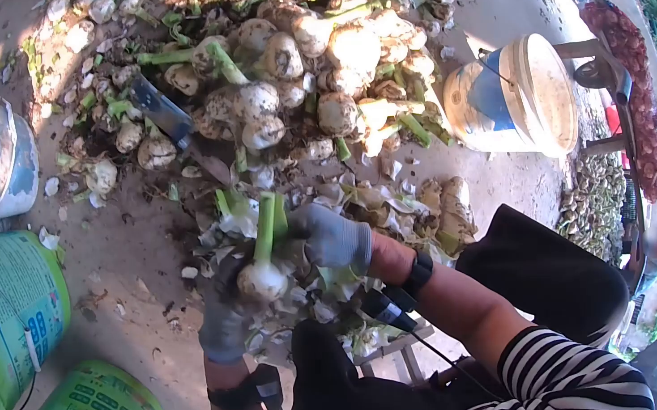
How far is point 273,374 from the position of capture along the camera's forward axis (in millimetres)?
297

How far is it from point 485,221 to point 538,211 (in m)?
0.353

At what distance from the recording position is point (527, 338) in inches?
7.58

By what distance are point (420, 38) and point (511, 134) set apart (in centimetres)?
27.6

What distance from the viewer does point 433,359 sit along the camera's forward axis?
2.148ft

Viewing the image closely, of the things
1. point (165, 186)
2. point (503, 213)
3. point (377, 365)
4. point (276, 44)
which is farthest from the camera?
point (377, 365)

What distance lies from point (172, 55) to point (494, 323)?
21.81 inches

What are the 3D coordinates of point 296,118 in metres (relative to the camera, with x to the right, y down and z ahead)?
(-0.043, -0.119, 0.364)

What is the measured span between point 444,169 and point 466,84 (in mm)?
205

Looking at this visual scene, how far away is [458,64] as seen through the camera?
1.991 feet

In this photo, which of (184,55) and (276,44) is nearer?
(276,44)

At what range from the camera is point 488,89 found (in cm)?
44.4

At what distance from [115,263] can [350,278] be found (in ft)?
1.413

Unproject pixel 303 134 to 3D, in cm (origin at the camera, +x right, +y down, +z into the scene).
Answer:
(-3.2, -9.1, 34.4)

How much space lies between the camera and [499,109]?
0.437 meters

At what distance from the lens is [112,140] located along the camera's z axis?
35.5 centimetres

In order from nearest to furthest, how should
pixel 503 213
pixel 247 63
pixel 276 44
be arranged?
pixel 276 44 < pixel 247 63 < pixel 503 213

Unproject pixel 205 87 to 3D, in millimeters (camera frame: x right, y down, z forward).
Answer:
(-180, -176, 350)

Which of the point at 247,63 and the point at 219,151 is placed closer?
the point at 247,63

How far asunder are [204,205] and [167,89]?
21.1 cm

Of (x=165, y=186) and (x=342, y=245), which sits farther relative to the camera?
(x=165, y=186)

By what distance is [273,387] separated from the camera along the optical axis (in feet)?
0.955

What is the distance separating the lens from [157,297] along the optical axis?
0.414 meters
